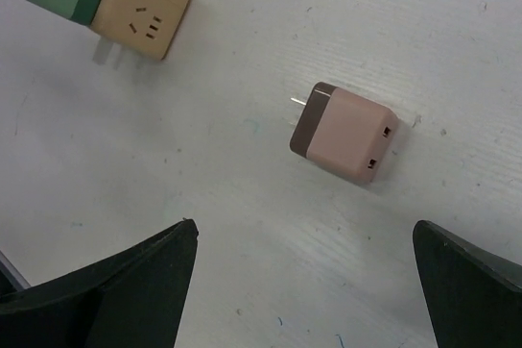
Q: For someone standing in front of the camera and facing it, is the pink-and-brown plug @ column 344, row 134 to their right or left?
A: left
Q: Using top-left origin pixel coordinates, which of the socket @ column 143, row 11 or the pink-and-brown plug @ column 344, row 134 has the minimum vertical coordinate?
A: the socket
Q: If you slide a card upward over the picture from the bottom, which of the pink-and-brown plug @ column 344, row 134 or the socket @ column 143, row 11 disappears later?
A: the socket
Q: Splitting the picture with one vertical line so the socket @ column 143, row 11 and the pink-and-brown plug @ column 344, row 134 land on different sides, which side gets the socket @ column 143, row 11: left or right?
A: left
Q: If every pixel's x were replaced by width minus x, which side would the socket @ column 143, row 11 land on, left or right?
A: right
